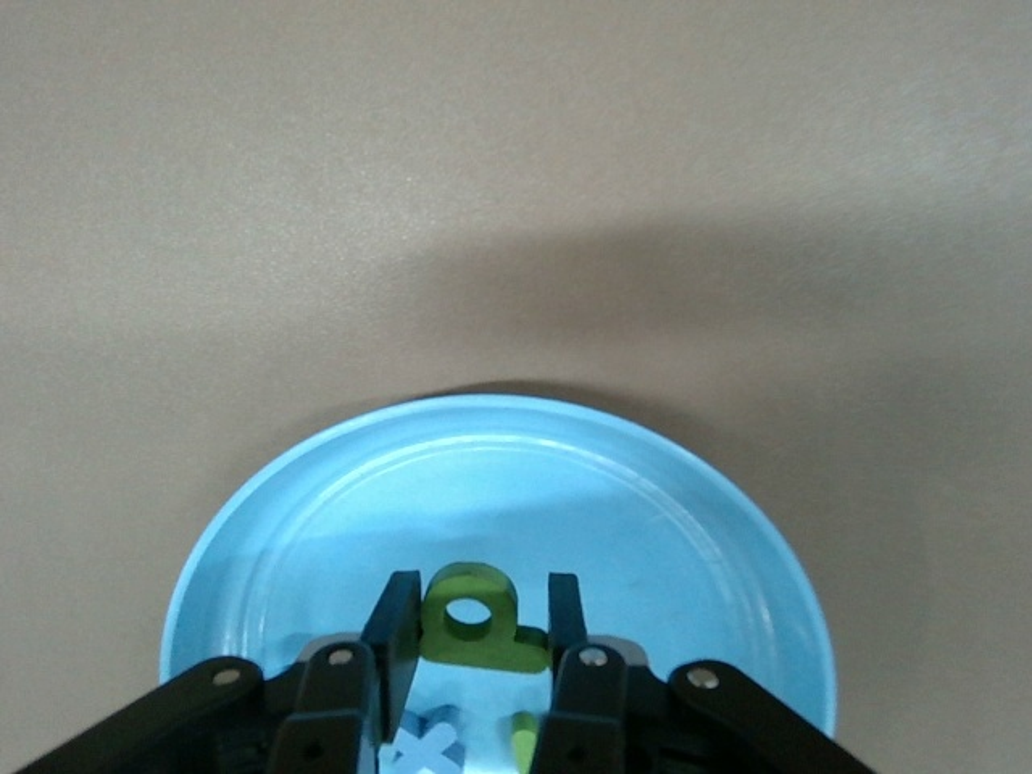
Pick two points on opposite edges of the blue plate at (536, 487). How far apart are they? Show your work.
Actual size ≈ 16.4 cm
Edge pixels: (208, 527), (803, 575)
Apparent size = √((803 − 208)² + (575 − 527)²) = 597 px
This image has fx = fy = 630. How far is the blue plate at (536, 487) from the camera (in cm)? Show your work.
Distance = focal length × actual size ÷ apparent size = 630 × 16.4 ÷ 597 = 17.3 cm
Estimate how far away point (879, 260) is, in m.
0.179
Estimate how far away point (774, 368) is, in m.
0.186
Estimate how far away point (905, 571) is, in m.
0.198
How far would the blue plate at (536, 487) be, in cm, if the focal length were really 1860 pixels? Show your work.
Distance = focal length × actual size ÷ apparent size = 1860 × 16.4 ÷ 597 = 51.1 cm
